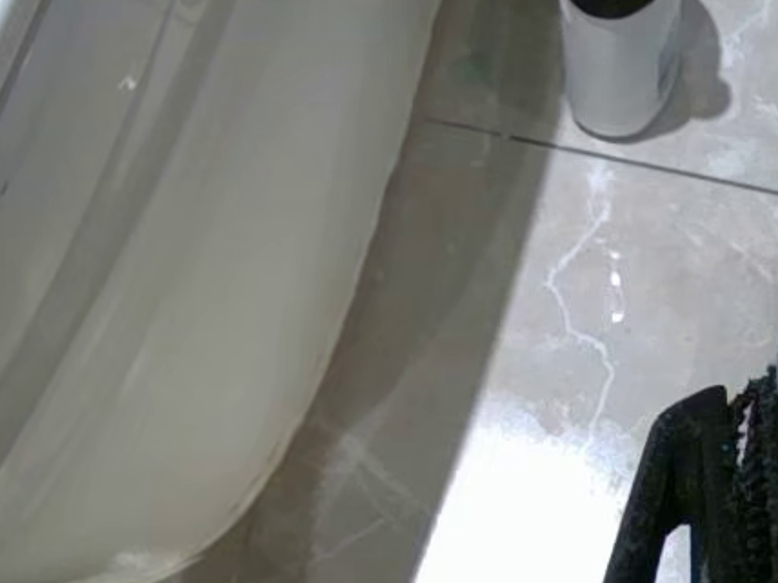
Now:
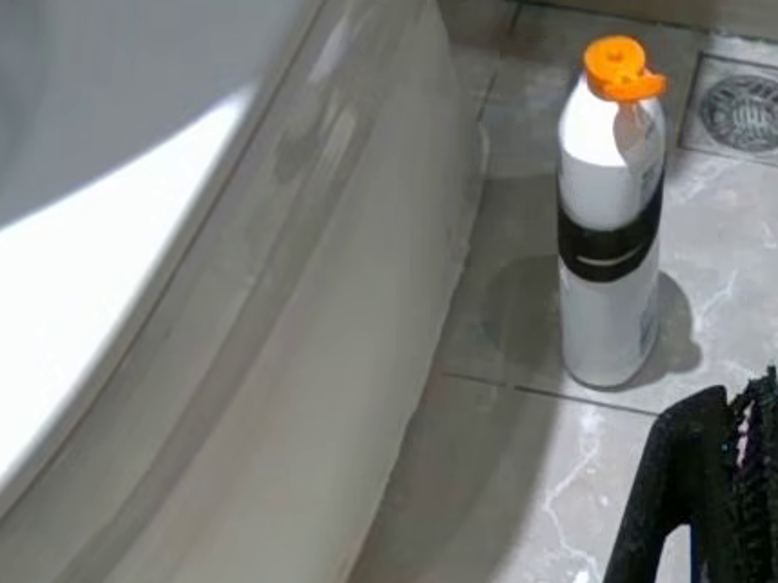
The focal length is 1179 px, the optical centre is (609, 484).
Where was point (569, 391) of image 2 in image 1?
[575, 142]
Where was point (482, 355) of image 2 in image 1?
[472, 96]
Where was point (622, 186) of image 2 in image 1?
out of view
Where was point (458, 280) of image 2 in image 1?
[440, 1]
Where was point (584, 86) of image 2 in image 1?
out of view
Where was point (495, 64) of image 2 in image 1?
out of view
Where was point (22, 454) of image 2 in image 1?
out of view
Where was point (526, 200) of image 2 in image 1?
out of view
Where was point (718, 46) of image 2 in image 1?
out of view
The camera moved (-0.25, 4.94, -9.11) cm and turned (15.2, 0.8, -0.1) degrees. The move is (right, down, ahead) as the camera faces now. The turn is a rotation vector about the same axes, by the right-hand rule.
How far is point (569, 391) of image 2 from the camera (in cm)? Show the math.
Match in image 1: (575, 142)
Lens distortion: small
With the camera's turn undone = (575, 142) rotated by (-15.2, -0.8, 0.1) degrees = (560, 464)
Disparity in y = 464 - 391 = 73 px
Pixels from centre = 464 - 484 = -20 px
Depth = (focal length * move down - pixels from centre * move ahead) / disparity = (1179 * 4.94 - (-20) * (-9.11)) / 73 = (5824.26 - 182.2) / 73 = 5642.06 / 73 = 77.3 cm
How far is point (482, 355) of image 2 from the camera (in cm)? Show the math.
Match in image 1: (472, 96)
Lens distortion: small
With the camera's turn undone = (472, 96) rotated by (-15.2, -0.8, 0.1) degrees = (463, 421)
Disparity in y = 421 - 355 = 66 px
Pixels from centre = 421 - 484 = -63 px
Depth = (focal length * move down - pixels from centre * move ahead) / disparity = (1179 * 4.94 - (-63) * (-9.11)) / 66 = (5824.26 - 573.93) / 66 = 5250.33 / 66 = 79.6 cm
